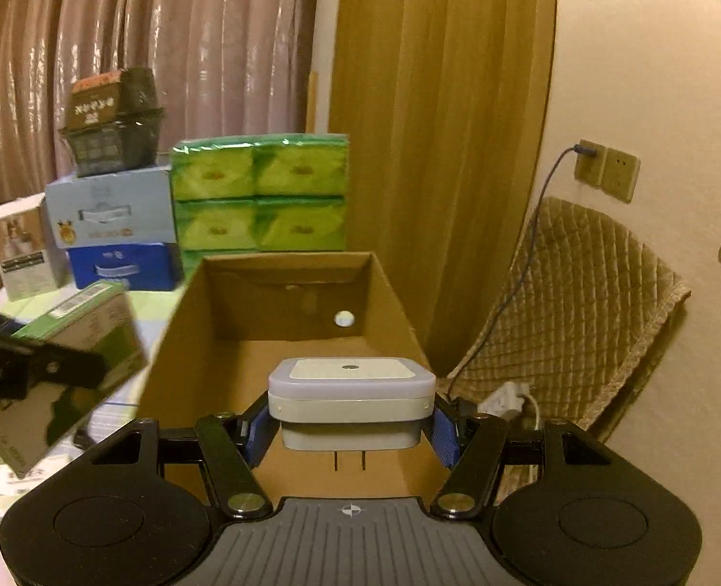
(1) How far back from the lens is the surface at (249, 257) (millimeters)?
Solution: 411 mm.
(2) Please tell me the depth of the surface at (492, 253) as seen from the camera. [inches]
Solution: 35 in.
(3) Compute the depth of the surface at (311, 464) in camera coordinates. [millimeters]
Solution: 319 mm.
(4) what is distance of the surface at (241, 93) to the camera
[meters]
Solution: 1.27 m.
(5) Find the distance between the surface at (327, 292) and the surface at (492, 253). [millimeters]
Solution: 580 mm.
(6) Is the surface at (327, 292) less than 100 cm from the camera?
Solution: Yep.
